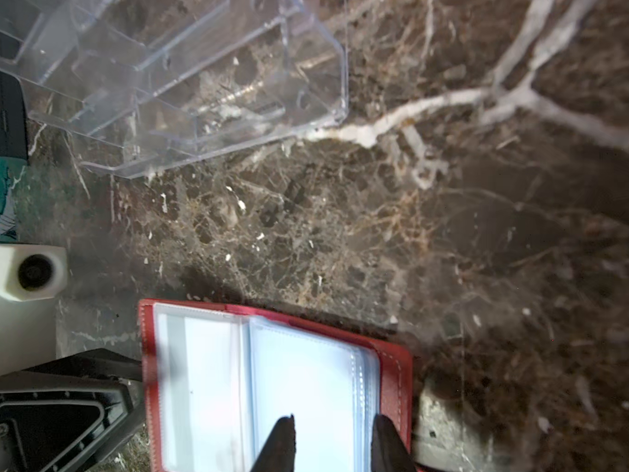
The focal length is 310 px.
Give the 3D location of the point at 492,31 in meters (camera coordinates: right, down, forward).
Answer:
(0.050, -0.053, 0.086)

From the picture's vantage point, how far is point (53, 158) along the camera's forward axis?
0.36m

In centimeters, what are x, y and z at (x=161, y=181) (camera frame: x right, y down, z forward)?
(-10.1, -3.3, 21.2)

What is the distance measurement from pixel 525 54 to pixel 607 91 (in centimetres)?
2.1

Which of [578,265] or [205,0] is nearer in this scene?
[578,265]

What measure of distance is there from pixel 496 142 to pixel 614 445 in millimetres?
79

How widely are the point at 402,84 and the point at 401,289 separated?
64 mm

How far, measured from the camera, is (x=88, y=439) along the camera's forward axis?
0.16 m

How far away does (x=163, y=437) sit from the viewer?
0.613ft

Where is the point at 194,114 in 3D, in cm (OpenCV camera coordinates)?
(-6.7, -6.3, 18.1)

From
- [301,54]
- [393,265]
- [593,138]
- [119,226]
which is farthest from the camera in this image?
[119,226]

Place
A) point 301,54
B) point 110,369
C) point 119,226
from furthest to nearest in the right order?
point 119,226 > point 110,369 > point 301,54

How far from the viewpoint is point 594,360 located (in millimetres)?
74

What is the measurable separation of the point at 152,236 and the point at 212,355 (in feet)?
0.34

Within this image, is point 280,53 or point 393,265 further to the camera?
point 280,53

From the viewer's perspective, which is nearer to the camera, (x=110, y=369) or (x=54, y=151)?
(x=110, y=369)

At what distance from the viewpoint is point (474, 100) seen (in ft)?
0.29

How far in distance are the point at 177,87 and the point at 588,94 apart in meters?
0.20

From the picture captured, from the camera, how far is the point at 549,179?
79 mm

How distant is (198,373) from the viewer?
0.553ft

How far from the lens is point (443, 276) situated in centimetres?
9.7

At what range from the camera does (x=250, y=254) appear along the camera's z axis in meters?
0.16

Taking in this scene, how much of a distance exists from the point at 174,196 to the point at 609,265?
0.686 ft
